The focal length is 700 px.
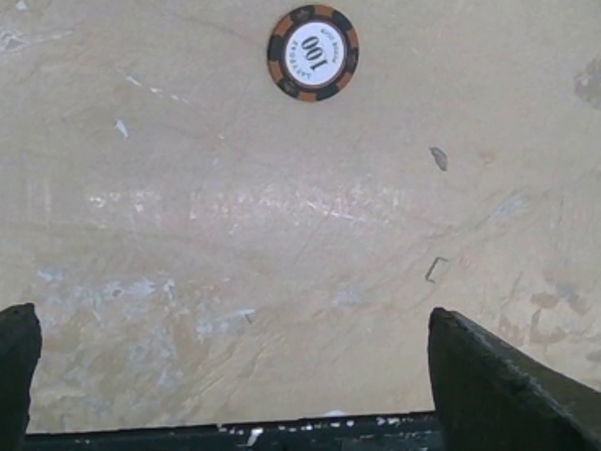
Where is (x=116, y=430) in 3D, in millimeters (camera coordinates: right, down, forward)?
(-86, 96, 325)

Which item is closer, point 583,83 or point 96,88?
point 96,88

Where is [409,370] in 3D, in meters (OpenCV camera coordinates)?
(0.057, 0.076, 0.372)

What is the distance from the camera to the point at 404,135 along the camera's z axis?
1.054 ft

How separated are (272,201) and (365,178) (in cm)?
4.5

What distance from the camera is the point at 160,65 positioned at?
27.3 centimetres

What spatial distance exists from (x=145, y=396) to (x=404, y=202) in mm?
151

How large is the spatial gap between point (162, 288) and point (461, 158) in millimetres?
153

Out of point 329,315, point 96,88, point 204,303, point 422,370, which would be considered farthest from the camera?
point 422,370

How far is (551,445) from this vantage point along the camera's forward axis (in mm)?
88

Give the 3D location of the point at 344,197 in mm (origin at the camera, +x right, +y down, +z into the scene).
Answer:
(20, -13, 322)

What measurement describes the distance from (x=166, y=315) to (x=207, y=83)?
10.4cm

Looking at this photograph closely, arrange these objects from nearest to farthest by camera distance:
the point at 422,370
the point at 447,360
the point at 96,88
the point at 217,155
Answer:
the point at 447,360
the point at 96,88
the point at 217,155
the point at 422,370

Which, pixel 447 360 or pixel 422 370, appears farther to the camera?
pixel 422 370

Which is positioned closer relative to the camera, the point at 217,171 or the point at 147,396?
the point at 217,171

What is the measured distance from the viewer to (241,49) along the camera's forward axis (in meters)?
0.28

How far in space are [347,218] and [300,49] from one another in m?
0.08

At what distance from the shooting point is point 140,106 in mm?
276

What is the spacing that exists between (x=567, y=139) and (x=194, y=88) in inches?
7.52

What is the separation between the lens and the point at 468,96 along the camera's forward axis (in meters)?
0.33

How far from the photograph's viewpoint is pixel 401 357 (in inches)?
14.44

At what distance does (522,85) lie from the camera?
333 mm

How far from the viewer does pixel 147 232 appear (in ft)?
0.97
